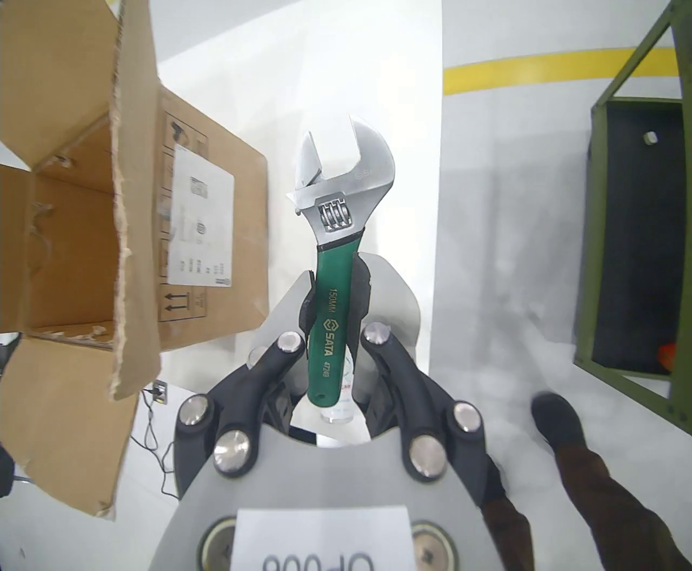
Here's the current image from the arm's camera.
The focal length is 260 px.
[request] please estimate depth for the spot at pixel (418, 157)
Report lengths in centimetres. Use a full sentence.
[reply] The z-distance from the camera to the spot at pixel (418, 157) is 28.2 cm.
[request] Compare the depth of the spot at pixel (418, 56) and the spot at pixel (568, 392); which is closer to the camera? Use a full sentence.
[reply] For the spot at pixel (418, 56) versus the spot at pixel (568, 392), closer to the camera is the spot at pixel (418, 56).
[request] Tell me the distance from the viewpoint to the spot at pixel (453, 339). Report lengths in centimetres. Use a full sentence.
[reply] The spot at pixel (453, 339) lies at roughly 80.1 cm from the camera.
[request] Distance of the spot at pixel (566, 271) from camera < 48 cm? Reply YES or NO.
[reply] NO
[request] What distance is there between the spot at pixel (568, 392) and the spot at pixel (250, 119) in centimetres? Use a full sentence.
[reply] The vector from the spot at pixel (568, 392) to the spot at pixel (250, 119) has a length of 100.2 cm.
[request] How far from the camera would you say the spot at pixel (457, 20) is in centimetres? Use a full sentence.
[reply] Seen from the camera, the spot at pixel (457, 20) lies at a depth of 83.3 cm.
